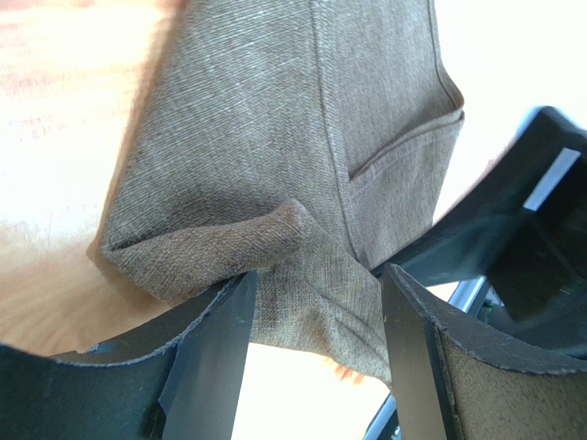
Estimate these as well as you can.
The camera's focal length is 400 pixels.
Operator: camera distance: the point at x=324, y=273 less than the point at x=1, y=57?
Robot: No.
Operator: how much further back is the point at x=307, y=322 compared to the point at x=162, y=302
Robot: Approximately 4.2 centimeters.
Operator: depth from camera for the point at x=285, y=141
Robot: Approximately 17.4 centimeters.
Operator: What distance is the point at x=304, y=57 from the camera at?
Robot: Approximately 17.7 centimeters.
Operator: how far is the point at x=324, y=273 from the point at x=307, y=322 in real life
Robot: Approximately 2.5 centimeters.
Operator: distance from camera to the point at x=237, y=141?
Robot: Approximately 15.5 centimeters.
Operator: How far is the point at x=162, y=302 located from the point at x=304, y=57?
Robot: Approximately 11.8 centimeters.
